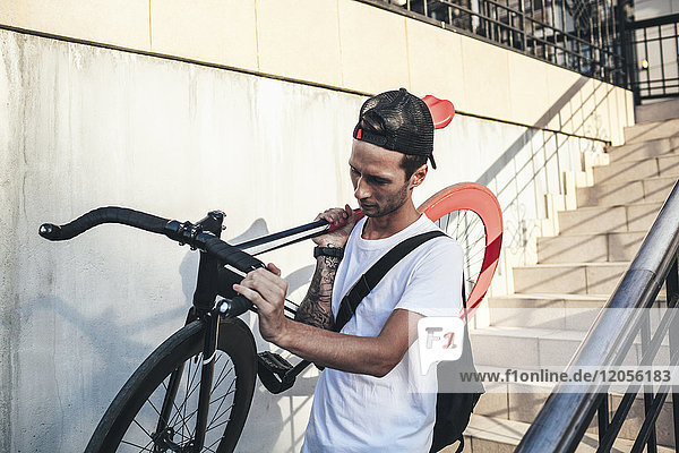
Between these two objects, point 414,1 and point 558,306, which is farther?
point 414,1

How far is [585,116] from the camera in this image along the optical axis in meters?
6.56

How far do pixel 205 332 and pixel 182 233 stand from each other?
337 millimetres

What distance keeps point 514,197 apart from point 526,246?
1.51 feet

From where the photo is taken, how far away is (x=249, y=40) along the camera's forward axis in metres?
3.51

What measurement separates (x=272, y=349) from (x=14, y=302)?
4.71ft

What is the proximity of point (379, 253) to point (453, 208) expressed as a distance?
1.72 m

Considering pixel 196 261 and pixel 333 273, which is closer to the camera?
pixel 333 273

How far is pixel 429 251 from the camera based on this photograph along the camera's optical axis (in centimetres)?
166

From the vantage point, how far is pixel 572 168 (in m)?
6.37

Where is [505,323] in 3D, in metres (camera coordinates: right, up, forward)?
(1.31, -0.77, 4.87)

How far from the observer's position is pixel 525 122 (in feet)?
18.7

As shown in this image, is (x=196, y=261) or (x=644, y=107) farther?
(x=644, y=107)

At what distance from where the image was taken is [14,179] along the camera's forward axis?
2605 millimetres

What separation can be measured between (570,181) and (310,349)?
5460mm

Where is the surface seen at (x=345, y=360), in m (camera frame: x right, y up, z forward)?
(0.01, -0.32, 1.47)

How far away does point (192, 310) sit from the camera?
212 centimetres

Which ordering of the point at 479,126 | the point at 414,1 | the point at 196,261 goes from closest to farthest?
the point at 196,261, the point at 479,126, the point at 414,1

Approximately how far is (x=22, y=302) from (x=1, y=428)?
52 centimetres

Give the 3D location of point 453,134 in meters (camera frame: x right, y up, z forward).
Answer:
(0.91, 0.74, 4.91)

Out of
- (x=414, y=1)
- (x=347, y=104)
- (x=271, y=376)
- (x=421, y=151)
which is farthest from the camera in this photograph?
(x=414, y=1)

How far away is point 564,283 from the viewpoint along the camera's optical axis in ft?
16.7

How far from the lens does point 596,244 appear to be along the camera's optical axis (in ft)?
17.5
